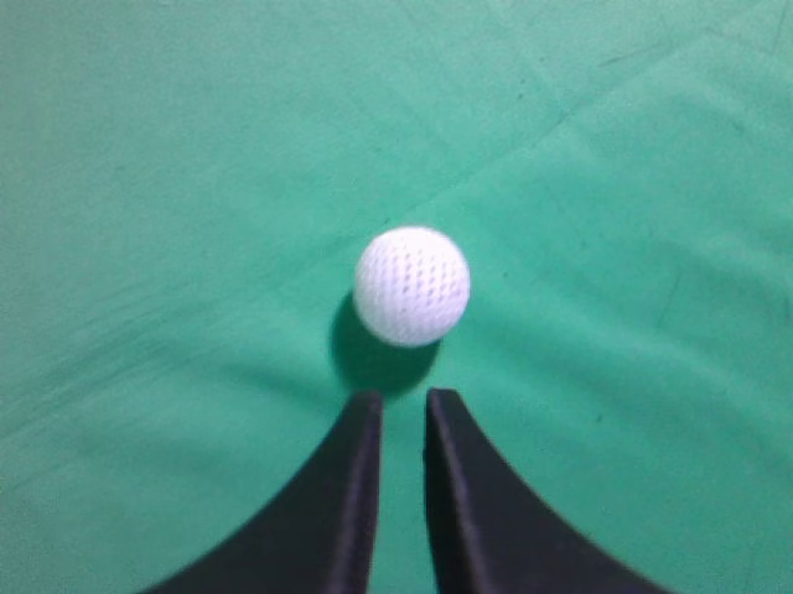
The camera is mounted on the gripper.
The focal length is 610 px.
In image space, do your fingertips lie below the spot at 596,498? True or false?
False
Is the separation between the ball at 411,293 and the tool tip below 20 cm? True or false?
True
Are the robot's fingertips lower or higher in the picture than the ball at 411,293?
Lower
